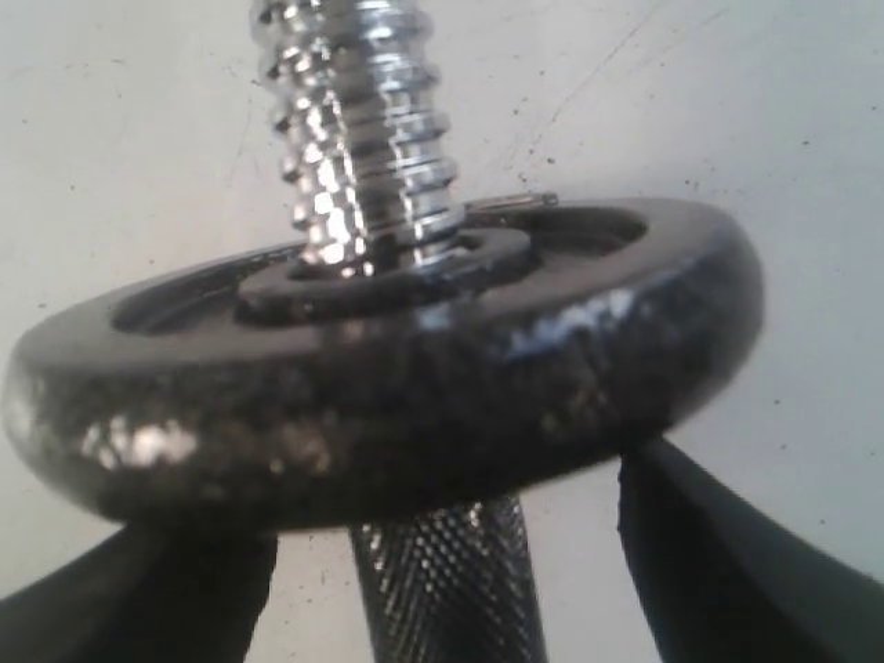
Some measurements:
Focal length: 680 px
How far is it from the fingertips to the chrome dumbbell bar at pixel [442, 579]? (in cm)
The fingertips are 3.1 cm from the chrome dumbbell bar at pixel [442, 579].
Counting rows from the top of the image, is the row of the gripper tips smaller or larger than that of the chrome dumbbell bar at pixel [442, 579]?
The row number is smaller for the gripper tips.
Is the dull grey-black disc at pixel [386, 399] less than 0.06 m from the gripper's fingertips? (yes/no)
no
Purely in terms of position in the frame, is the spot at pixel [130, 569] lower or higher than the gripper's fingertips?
The spot at pixel [130, 569] is lower in the frame.
